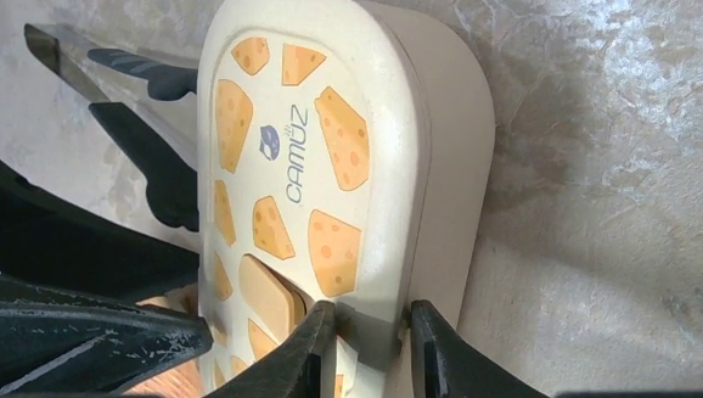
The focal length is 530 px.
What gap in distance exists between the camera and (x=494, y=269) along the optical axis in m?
0.174

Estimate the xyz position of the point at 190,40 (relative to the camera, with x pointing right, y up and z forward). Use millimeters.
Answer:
(-79, 77, 269)

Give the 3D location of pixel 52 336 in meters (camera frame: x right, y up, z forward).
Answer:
(-0.097, -0.045, 0.174)

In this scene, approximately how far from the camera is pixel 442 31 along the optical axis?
0.153 meters

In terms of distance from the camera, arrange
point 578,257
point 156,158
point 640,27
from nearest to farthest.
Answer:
point 640,27 < point 578,257 < point 156,158

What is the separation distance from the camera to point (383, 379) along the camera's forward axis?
5.44 inches

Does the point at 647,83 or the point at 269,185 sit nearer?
the point at 647,83

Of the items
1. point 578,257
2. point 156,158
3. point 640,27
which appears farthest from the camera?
point 156,158

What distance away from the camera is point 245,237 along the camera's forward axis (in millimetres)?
174

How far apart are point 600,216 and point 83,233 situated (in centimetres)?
19.2

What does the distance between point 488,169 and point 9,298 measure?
152mm

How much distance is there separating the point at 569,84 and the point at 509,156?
0.091 feet

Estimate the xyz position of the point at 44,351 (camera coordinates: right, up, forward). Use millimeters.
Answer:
(-101, -50, 175)

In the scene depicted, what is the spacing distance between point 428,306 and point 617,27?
88 millimetres

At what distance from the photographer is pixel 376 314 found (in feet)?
0.442

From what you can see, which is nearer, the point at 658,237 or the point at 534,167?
the point at 658,237

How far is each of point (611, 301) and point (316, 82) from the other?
0.104m

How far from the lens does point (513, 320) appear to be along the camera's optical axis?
0.565 ft

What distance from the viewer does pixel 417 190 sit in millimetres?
124

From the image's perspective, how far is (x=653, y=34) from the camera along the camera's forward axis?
13.2cm

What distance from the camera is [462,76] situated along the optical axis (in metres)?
0.147

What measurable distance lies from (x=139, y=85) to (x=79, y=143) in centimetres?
10.5

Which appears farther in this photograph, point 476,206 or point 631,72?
point 476,206
